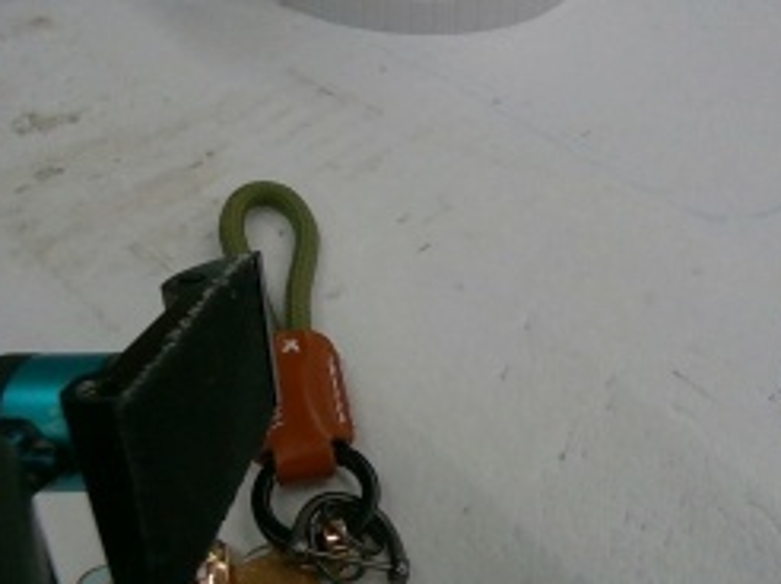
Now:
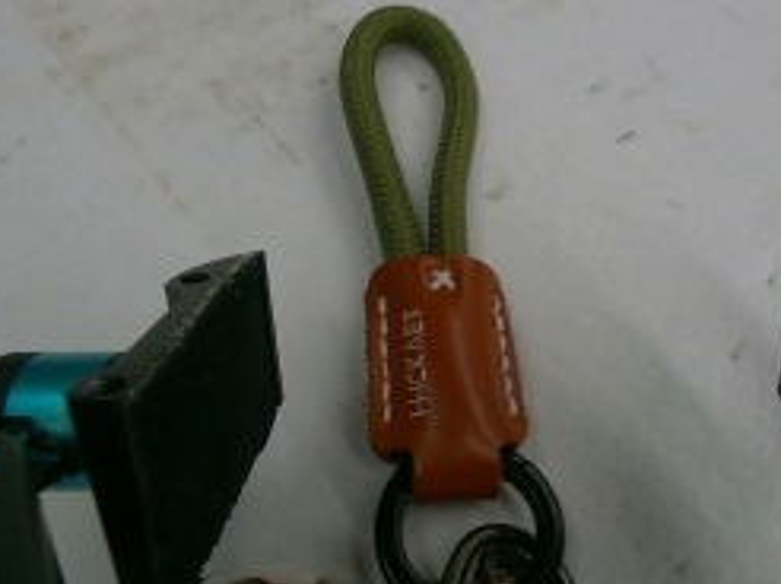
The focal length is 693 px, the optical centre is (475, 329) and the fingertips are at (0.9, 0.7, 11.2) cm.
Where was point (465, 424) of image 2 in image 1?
[308, 429]
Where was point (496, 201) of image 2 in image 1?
[334, 299]
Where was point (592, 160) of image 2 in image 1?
[401, 265]
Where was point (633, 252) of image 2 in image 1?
[430, 319]
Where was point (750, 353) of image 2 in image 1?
[513, 373]
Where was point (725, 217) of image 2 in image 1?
[494, 290]
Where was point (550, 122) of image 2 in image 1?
[371, 244]
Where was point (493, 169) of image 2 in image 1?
[331, 279]
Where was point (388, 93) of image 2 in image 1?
[256, 239]
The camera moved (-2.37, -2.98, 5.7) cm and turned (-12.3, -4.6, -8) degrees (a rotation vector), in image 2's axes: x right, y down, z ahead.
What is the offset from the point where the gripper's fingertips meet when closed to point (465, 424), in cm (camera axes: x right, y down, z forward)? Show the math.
Same point in image 1: (308, 429)
Lens distortion: small
Corrected for the turn = (308, 429) rotated by (12.3, 4.6, 8) degrees = (365, 260)
Parallax in y = 260 - 424 = -164 px
Pixels from centre = 260 - 329 = -69 px
Depth = (focal length · move down - pixels from centre · move ahead) / parallax = (693 · (-2.98) - (-69) · 5.7) / (-164) = (-2065.14 - (-393.3)) / (-164) = -1671.84 / (-164) = 10.2 cm
Right of the camera = (x - centre x) · depth / focal length = (465 - 475) · 10.2 / 693 = -0.1 cm
Down from the camera = (y - centre y) · depth / focal length = (424 - 329) · 10.2 / 693 = 1.4 cm
Offset = (right, down, depth) - fingertips = (-0.1, 1.4, 10.2) - (0.9, 0.7, 11.2) = (-1.0, 0.7, -1.0) cm
Between the fingers? yes
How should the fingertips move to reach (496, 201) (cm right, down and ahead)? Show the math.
Same point in image 1: (334, 299)
Lens distortion: small
Corrected for the turn = (334, 299) rotated by (12.3, 4.6, 8) degrees = (403, 132)
Parallax in x = 403 - 496 = -93 px
Pixels from centre = 403 - 475 = -72 px
Depth = (focal length · move right - pixels from centre · move ahead) / parallax = (693 · (-2.37) - (-72) · 5.7) / (-93) = (-1642.41 - (-410.4)) / (-93) = -1232.01 / (-93) = 13.2 cm
Right of the camera = (x - centre x) · depth / focal length = (496 - 475) · 13.2 / 693 = 0.4 cm
Down from the camera = (y - centre y) · depth / focal length = (201 - 329) · 13.2 / 693 = -2.4 cm
Offset = (right, down, depth) - fingertips = (0.4, -2.4, 13.2) - (0.9, 0.7, 11.2) = (-0.5, -3.1, 2.0) cm
Between the fingers? no
